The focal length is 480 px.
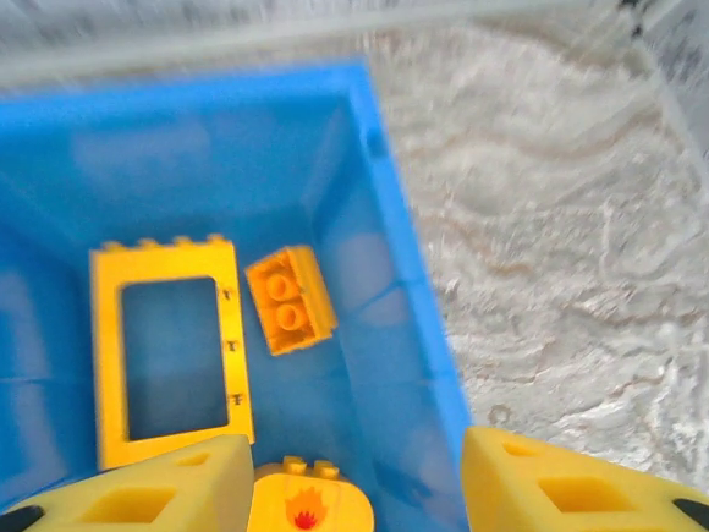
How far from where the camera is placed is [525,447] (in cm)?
8.0

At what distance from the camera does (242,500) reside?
8.6 centimetres

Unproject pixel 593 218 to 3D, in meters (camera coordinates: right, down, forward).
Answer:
(0.167, -0.033, 0.333)

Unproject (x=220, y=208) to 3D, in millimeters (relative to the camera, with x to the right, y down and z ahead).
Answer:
(-68, -29, 242)

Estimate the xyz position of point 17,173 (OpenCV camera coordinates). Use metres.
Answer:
(-0.119, -0.033, 0.166)

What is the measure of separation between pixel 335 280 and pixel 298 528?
4.63 inches

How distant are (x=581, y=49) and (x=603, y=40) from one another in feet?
0.084

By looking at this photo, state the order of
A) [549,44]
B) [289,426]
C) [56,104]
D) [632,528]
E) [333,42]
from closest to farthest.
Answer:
[632,528] < [56,104] < [289,426] < [333,42] < [549,44]

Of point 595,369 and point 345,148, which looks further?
point 595,369

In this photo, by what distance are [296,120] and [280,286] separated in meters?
0.091

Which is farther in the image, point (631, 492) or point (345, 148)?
point (345, 148)

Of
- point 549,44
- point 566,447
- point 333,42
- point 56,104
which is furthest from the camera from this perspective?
point 549,44

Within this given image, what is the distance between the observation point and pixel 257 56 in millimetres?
309

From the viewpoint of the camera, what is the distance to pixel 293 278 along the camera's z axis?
0.245 metres

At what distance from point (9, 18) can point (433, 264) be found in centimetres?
28.2

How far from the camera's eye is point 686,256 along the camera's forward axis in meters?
0.344

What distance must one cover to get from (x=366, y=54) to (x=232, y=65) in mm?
89

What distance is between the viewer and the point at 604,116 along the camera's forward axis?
0.359 m

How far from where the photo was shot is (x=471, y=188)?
12.43 inches

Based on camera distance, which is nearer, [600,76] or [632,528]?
[632,528]

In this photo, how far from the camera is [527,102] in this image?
0.345 m

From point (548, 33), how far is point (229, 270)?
0.310 meters

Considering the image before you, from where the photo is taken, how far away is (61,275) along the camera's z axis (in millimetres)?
214
